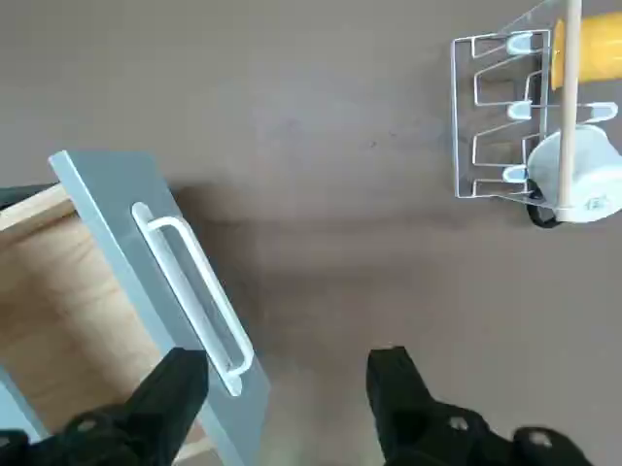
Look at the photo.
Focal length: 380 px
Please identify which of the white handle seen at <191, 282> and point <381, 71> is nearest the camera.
The white handle seen at <191, 282>.
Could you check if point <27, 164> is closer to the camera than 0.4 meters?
No.
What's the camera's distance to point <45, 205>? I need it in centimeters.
32.8 centimeters.
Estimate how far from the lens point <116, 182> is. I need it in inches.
12.7 inches.
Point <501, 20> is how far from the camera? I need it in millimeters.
525 millimeters.
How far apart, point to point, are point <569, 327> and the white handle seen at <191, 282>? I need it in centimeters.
60.9 centimeters.
